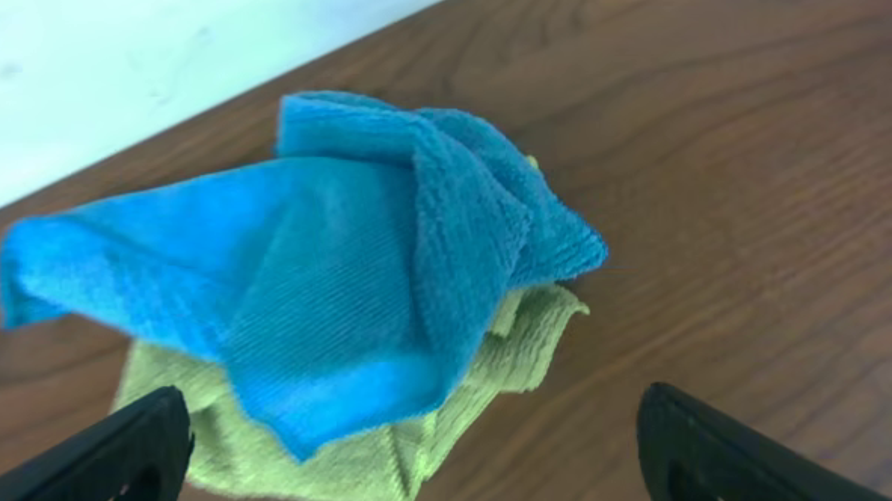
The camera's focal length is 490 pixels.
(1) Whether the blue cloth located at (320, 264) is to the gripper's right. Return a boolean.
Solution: False
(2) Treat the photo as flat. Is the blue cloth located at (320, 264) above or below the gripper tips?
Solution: In the photo, the blue cloth located at (320, 264) is above the gripper tips.
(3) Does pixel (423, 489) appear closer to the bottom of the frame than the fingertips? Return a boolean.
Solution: True.
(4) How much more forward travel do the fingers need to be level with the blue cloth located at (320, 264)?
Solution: Estimated 3.5 in.
